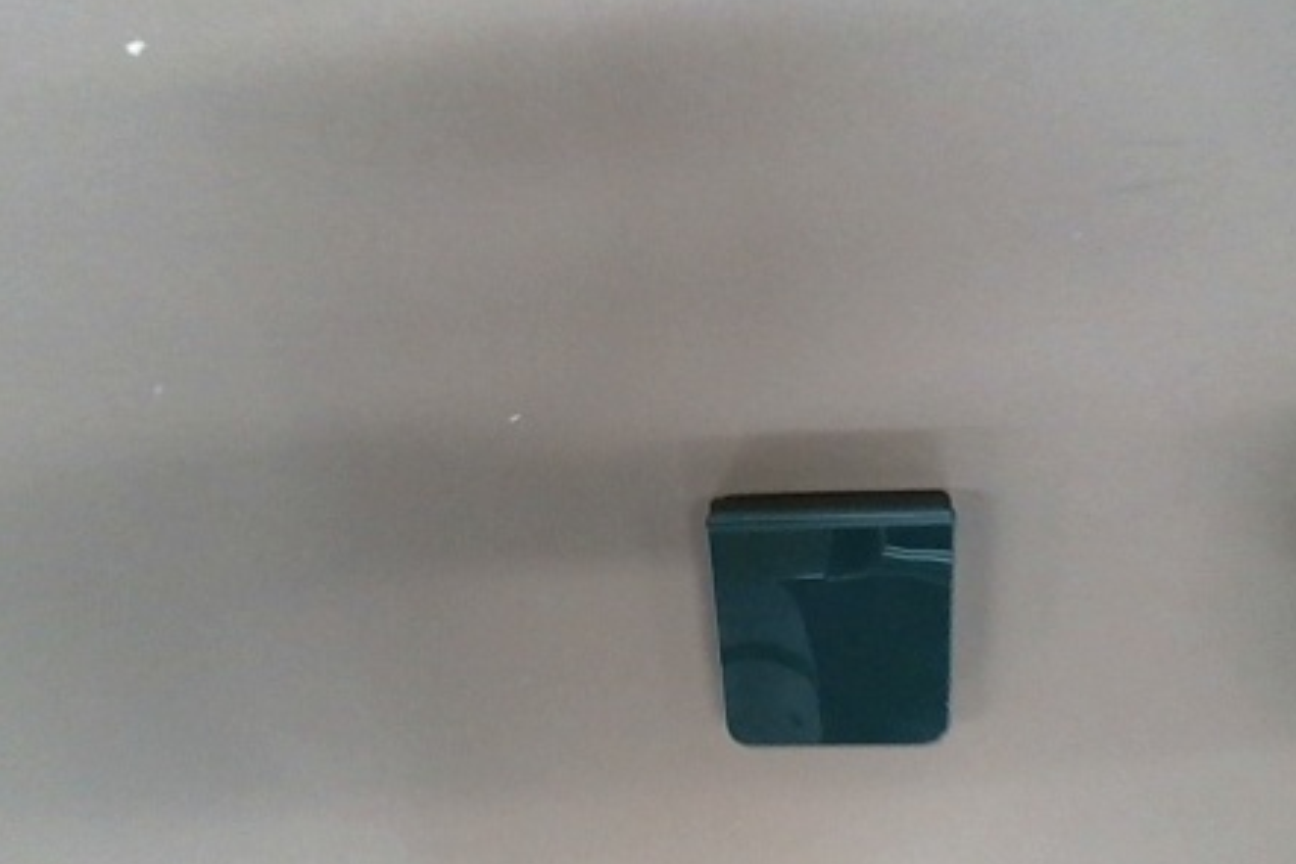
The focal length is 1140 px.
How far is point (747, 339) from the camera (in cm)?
31.5
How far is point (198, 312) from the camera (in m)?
0.327
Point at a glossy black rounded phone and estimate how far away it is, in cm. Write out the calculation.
Pixel: (836, 618)
Edge pixels: (715, 618), (950, 618)
Apparent size = 950 - 715 = 235 px
True size ~ 6.9 cm
Depth = focal length * true size / apparent size = 1140 * 6.9 / 235 = 33.5 cm
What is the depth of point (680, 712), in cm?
38.0
